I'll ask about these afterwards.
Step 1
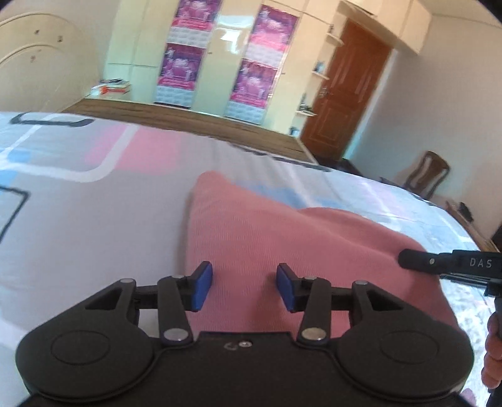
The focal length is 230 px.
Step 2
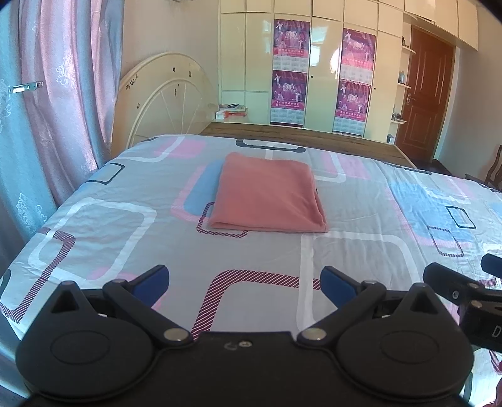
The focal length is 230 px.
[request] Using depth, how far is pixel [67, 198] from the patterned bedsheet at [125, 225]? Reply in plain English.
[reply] Roughly 0.33 meters.
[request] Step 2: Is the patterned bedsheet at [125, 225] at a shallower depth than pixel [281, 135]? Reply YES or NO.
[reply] YES
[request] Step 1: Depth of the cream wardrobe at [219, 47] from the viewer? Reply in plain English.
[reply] About 1.81 meters.
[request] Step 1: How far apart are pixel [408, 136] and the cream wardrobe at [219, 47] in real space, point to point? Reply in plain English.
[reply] approx 2.35 meters
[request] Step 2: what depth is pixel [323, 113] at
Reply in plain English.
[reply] Roughly 2.43 meters.
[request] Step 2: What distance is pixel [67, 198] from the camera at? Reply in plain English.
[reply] Pixel [67, 198] sits about 0.57 meters away.
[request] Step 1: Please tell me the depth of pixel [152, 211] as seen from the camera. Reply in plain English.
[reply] About 0.26 meters.
